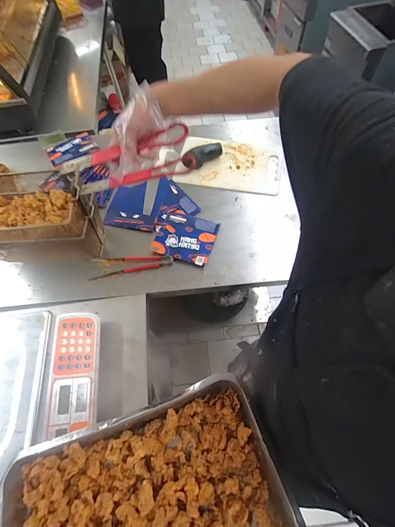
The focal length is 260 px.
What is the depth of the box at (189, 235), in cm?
78.3
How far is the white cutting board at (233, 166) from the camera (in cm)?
90.2
